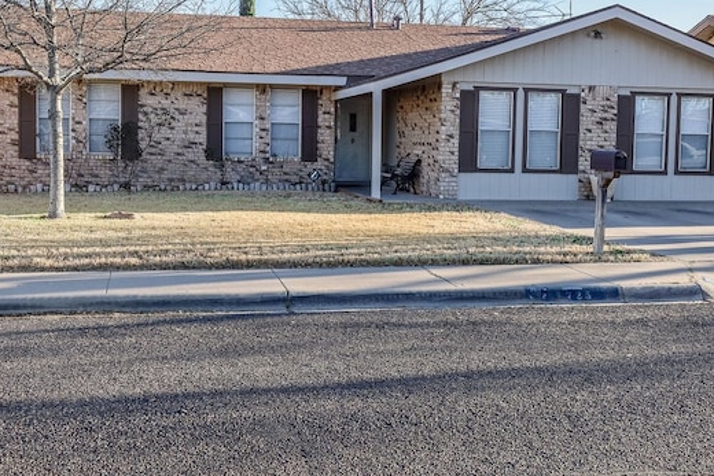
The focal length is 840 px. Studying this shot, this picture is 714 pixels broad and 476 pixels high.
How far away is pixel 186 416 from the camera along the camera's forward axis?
4.74 m

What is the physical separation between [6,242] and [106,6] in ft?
17.2

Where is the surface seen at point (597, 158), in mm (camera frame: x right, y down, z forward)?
(2934, -971, 10312)

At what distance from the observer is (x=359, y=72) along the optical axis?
20.6 m

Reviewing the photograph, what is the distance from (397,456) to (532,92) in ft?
49.7

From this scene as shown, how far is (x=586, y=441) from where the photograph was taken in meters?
4.45

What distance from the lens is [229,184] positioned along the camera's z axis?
20.6 m

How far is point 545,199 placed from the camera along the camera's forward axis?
18.6 meters

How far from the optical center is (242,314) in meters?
7.61

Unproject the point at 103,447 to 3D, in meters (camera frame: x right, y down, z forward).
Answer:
(-1.28, 1.06, 4.25)

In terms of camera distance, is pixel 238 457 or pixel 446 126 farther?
pixel 446 126

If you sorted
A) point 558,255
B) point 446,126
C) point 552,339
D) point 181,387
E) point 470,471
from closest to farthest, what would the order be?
point 470,471 → point 181,387 → point 552,339 → point 558,255 → point 446,126

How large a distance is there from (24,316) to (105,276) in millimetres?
1434

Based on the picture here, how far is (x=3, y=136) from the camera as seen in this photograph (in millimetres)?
19694

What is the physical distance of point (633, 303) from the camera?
8.48m

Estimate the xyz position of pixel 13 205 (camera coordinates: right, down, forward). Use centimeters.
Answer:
(-662, -63, 1610)

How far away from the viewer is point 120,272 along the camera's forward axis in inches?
358

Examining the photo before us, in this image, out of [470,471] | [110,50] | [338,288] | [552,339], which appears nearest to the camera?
[470,471]

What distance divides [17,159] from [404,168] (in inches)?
363

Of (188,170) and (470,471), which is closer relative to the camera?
(470,471)

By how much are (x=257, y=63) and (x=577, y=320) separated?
14494mm

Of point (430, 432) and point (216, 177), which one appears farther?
point (216, 177)

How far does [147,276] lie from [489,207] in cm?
929
